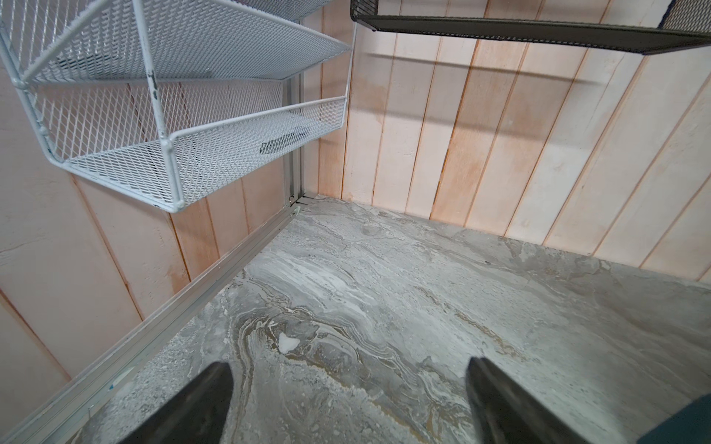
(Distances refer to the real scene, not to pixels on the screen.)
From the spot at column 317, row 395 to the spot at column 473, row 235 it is 34.1 cm.
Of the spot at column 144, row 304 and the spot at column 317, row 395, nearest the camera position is the spot at column 317, row 395.
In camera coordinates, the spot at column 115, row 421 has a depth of 17.6 cm.
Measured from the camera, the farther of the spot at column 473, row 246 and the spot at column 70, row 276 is the spot at column 473, row 246.
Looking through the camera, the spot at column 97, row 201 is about 22.6 cm away.
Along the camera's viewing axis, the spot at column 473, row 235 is 42.0 cm out.
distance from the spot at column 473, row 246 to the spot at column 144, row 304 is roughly 44.9 cm
